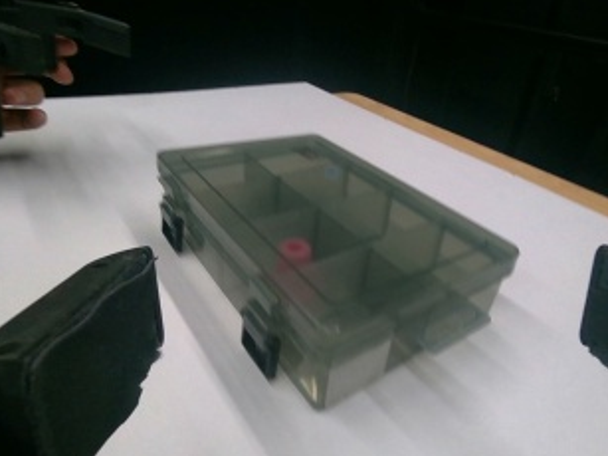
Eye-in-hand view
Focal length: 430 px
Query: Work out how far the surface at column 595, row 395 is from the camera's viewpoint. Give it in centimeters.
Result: That's 20.2 centimeters.
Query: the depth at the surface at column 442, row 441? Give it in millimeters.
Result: Roughly 178 millimeters from the viewpoint.
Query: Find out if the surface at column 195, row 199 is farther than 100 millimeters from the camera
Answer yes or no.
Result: yes
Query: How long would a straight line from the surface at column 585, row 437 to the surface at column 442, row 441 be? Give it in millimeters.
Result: My estimate is 66 millimeters.
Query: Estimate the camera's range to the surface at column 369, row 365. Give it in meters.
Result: Roughly 0.190 meters.
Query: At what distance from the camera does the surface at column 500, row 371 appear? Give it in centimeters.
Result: It's about 21.2 centimeters away.
